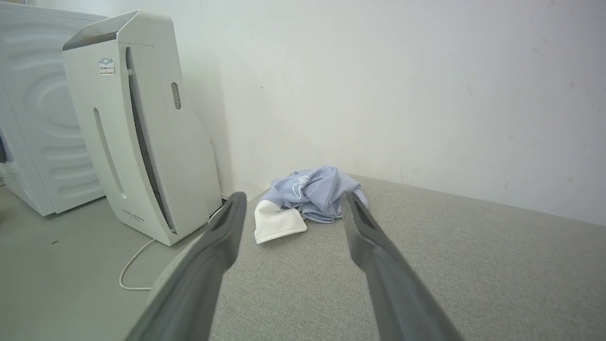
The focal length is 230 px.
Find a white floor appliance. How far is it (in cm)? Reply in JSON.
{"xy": [146, 136], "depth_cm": 74.1}
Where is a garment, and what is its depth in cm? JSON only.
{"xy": [306, 193], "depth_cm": 39.6}
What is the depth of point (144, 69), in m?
0.674
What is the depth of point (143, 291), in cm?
72.4
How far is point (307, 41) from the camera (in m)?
0.733
